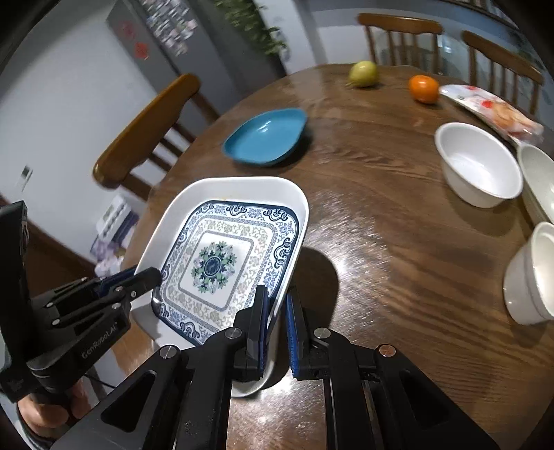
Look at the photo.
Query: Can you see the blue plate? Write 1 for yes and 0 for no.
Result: 1
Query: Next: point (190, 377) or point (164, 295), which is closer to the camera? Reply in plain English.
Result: Comparing point (190, 377) and point (164, 295), the smaller distance from the camera belongs to point (190, 377).
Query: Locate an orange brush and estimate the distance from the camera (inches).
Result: This image doesn't seem to have an orange brush in it.
